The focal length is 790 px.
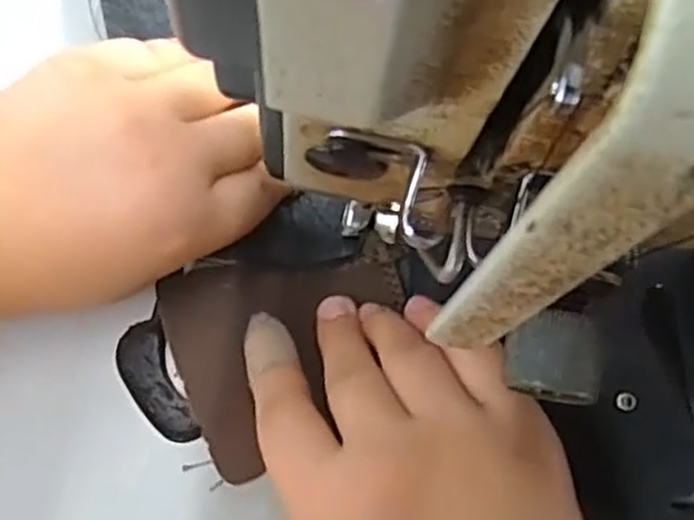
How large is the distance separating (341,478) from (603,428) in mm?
90

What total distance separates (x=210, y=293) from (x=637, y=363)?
0.464 ft

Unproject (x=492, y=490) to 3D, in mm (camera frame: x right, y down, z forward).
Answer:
(37, 59, 204)

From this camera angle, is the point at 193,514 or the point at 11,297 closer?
the point at 11,297

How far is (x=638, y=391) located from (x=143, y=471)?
0.166 metres

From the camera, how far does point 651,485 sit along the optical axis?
0.776 feet

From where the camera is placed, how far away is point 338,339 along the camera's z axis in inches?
10.27

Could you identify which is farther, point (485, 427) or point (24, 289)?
point (24, 289)

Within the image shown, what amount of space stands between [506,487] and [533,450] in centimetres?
1.4

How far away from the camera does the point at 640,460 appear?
0.240 metres

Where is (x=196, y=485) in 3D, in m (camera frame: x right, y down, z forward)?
(-0.053, 0.079, 0.276)

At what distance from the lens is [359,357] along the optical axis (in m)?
0.249

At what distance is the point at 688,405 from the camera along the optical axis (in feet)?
0.762

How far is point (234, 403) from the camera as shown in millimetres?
259

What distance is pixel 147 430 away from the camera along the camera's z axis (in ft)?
0.916

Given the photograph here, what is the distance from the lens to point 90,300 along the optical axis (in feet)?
0.824

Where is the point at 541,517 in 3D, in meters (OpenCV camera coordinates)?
(0.050, 0.066, 0.206)

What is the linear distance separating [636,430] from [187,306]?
0.150m

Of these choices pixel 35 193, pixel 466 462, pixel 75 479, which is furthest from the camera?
pixel 75 479

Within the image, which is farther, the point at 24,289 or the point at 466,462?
the point at 24,289

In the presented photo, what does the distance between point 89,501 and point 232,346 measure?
7.4 cm

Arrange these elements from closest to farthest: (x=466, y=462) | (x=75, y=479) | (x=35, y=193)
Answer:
(x=466, y=462), (x=35, y=193), (x=75, y=479)

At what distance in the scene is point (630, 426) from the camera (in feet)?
0.799
